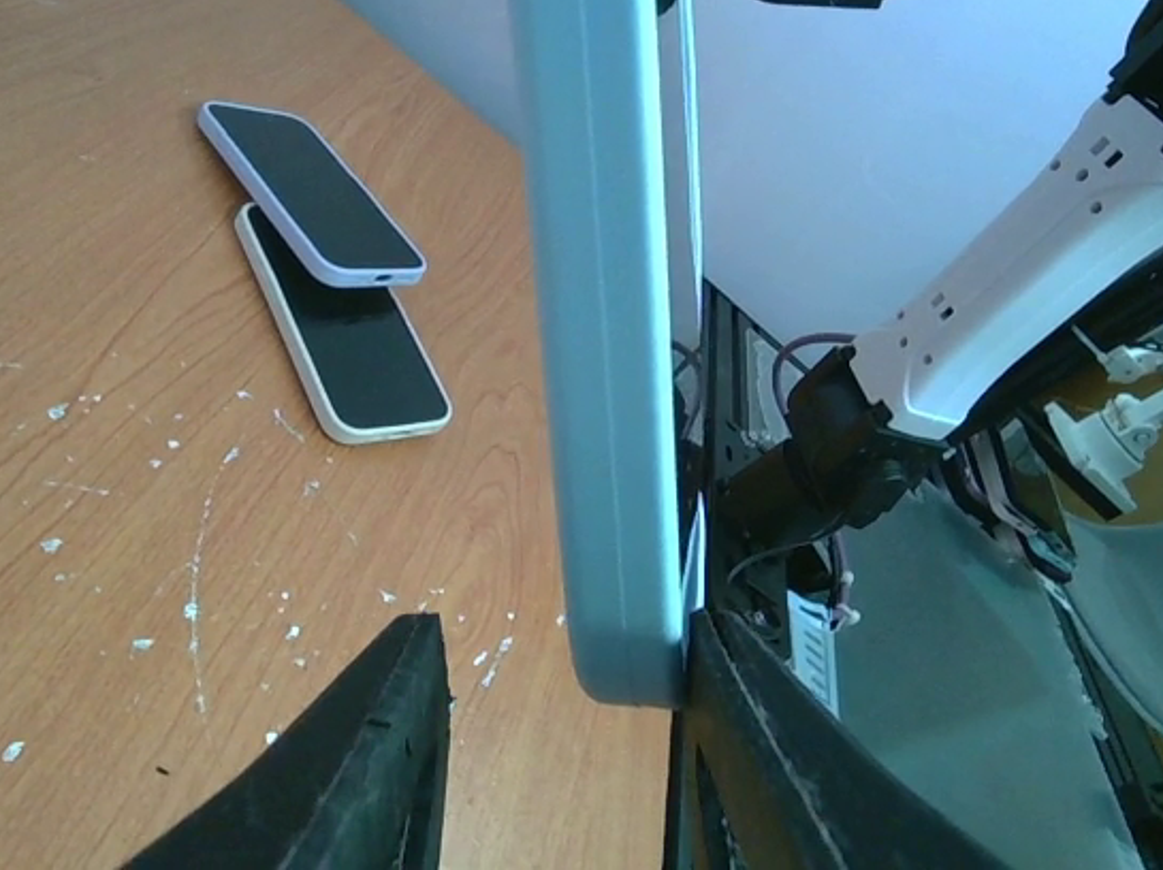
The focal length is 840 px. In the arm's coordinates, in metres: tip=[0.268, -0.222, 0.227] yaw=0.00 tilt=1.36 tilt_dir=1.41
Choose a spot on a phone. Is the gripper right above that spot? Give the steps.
Phone: pixel (348, 242)
Spot straight below the gripper: (564, 665)
Gap right in the picture ≈ 0.000 m
Gap up in the picture ≈ 0.330 m
Picture right, in the arm's axes = (cos(yaw), sin(yaw)) = (cos(0.00), sin(0.00)) = (1.000, 0.000)
Picture up, in the arm's axes = (-sin(yaw), cos(yaw)) = (0.000, 1.000)
Move = gap right × picture right + gap up × picture up = 0.000 × (1.000, 0.000) + 0.330 × (0.000, 1.000) = (0.000, 0.330) m
New position = tip + move = (0.268, -0.222) + (0.000, 0.330) = (0.268, 0.108) m
Length of the move = √(0.000² + 0.330²) = 0.330 m
Lined up (within 0.02 m)? 0.330 ≥ 0.02, so no
